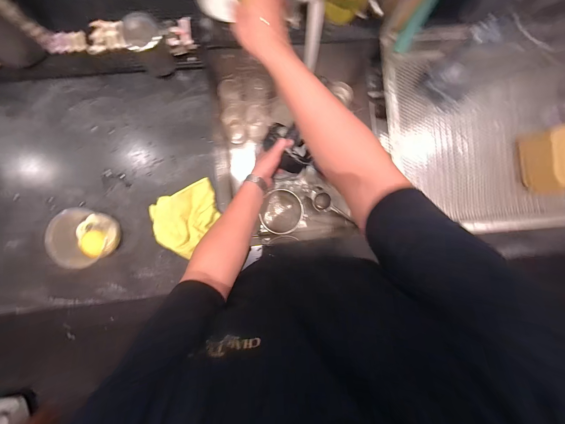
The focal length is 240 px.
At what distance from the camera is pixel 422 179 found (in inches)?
25.36

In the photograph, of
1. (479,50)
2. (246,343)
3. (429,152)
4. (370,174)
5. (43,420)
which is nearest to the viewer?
(246,343)

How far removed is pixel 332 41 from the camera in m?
0.643

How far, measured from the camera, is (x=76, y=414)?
115.4 cm

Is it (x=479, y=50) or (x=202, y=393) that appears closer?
(x=479, y=50)

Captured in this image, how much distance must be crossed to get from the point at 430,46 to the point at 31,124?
3.219ft

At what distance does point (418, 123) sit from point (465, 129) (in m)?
0.136

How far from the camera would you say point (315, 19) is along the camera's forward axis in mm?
370

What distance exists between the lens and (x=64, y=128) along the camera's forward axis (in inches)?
21.33

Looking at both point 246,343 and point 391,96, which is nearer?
point 246,343

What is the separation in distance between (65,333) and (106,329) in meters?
0.250

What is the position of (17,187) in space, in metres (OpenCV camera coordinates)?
(-0.606, -0.057, 0.545)

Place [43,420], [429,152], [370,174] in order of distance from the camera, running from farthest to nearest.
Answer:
[43,420] > [429,152] > [370,174]

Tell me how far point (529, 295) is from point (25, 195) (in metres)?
0.899

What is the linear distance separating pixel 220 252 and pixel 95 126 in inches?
16.68

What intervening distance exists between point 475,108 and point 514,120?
0.357 ft

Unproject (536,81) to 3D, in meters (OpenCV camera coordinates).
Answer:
(0.667, -0.342, 0.625)

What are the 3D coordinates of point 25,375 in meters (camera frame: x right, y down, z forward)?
(-1.409, 0.896, 1.304)

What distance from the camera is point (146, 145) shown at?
1.816 feet

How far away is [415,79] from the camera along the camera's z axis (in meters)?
0.619

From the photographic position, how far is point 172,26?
53.6 cm

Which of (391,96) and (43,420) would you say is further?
(43,420)

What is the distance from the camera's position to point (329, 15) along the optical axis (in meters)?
0.599
